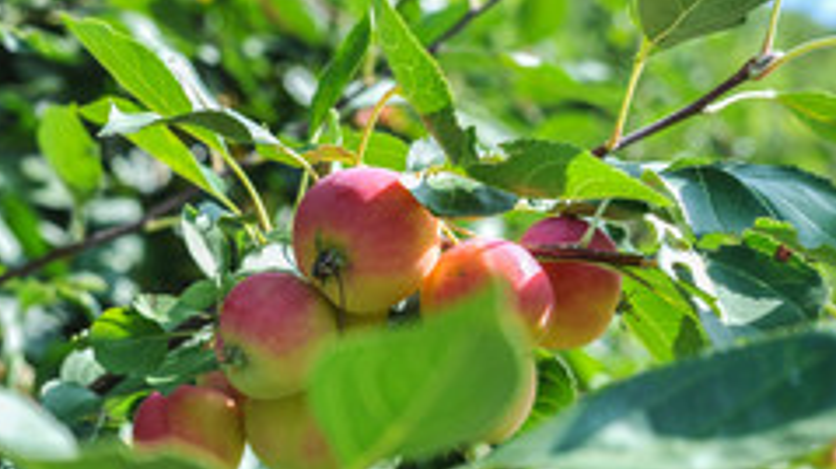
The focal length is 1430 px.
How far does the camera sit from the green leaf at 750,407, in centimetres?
Approximately 23.5 centimetres.
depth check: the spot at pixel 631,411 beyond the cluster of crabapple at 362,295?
No.
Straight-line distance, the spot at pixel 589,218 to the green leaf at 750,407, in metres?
Approximately 0.132 metres.
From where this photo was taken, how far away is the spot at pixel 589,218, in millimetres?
Approximately 359 millimetres.
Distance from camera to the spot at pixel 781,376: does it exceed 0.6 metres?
No.
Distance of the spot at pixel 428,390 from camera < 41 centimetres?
Yes.
